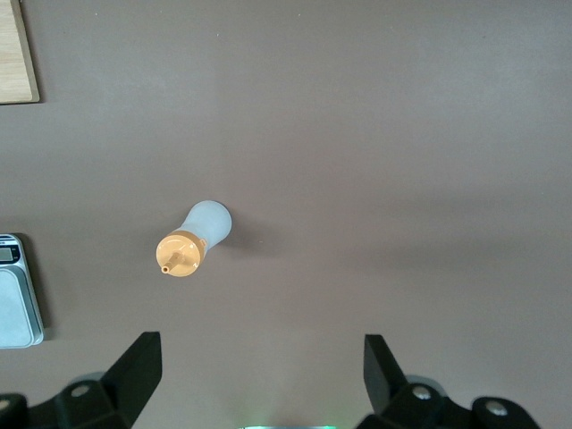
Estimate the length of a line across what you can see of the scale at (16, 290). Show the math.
Real size: about 17.8 cm
Opposite edges: (22, 246), (22, 348)
Size in the image = 348 - 246 = 102 px
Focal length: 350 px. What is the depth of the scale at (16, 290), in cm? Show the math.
Depth = focal length * real size / size in the image = 350 * 17.8 / 102 = 61.1 cm
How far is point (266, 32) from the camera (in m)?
0.488
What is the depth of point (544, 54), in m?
0.486
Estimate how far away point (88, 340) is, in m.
0.622
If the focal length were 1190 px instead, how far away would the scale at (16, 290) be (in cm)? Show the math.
Depth = focal length * real size / size in the image = 1190 * 17.8 / 102 = 207.7 cm
